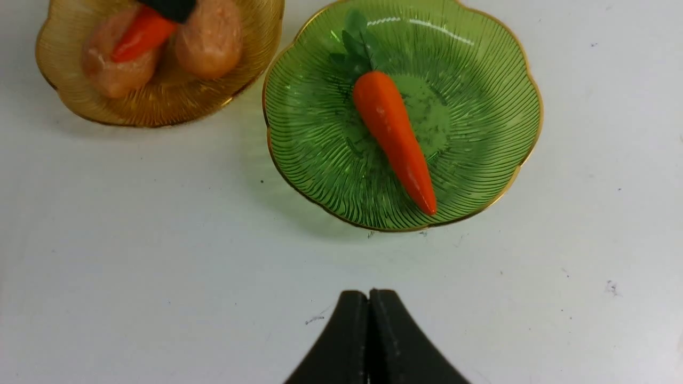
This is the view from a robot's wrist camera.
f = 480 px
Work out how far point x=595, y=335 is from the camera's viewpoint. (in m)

Maybe 0.095 m.

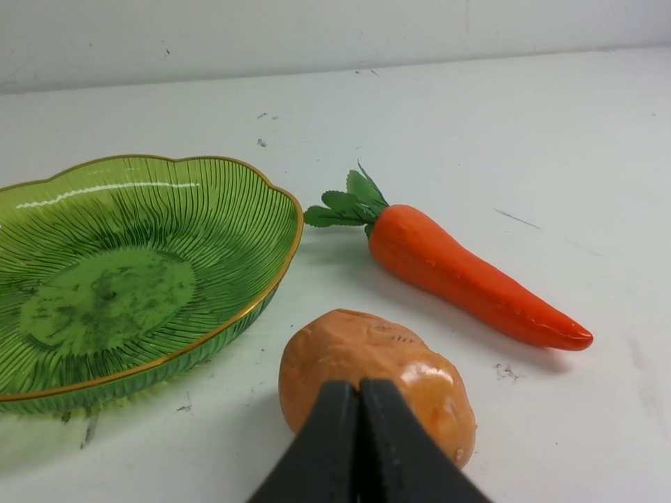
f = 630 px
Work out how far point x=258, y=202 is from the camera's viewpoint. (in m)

Maybe 0.390 m.

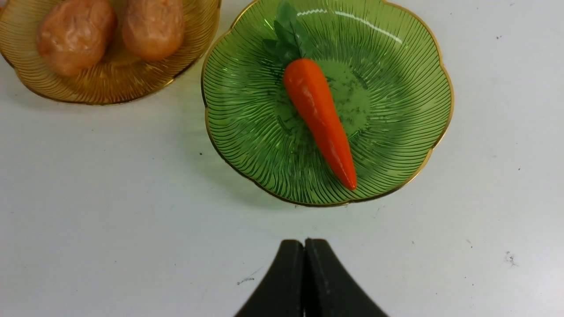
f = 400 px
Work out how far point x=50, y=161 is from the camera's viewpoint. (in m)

Maybe 0.399 m.

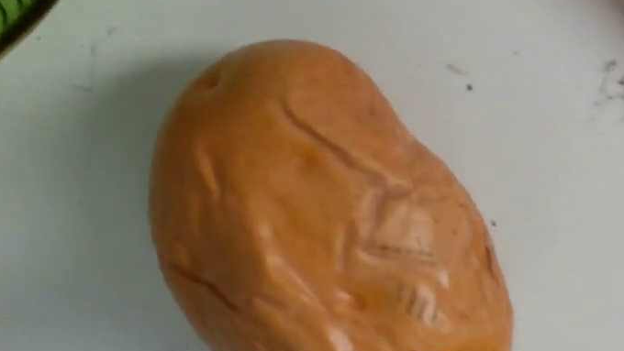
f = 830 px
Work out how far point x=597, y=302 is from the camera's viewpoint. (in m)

Maybe 0.242 m.

